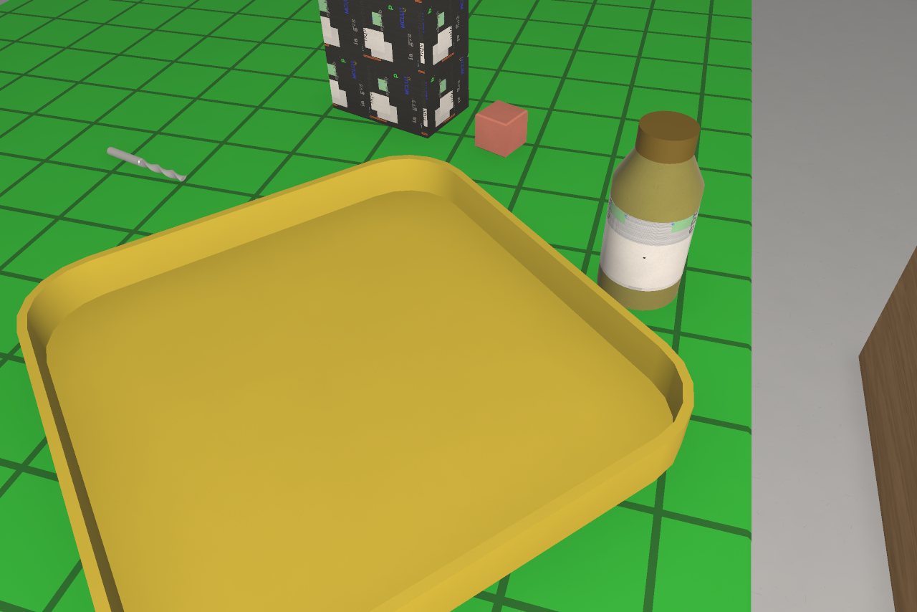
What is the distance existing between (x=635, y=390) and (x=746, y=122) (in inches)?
12.10

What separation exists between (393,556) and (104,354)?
0.203 metres

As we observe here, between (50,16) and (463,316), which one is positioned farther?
(50,16)

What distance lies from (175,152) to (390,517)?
0.363 metres

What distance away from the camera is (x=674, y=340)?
40.4 cm

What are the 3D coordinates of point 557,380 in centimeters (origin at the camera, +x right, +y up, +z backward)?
(5.1, -3.9, -37.9)

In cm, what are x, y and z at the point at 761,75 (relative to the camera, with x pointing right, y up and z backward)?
(83.0, 63.1, -200.5)

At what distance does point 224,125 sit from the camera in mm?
584

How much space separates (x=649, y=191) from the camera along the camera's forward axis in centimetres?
37.1

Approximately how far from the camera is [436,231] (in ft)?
1.554

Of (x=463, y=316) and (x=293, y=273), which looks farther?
(x=293, y=273)

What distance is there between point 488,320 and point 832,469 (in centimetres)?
88.4

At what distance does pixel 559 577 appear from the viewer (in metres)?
0.304

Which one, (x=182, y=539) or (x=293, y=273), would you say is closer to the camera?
(x=182, y=539)

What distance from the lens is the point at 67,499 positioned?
302mm

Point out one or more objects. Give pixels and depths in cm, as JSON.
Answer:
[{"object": "tray", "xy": [340, 399], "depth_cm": 37.2}, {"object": "bottle", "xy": [652, 213], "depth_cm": 37.5}]

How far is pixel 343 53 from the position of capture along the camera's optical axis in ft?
1.834

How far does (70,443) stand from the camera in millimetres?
350
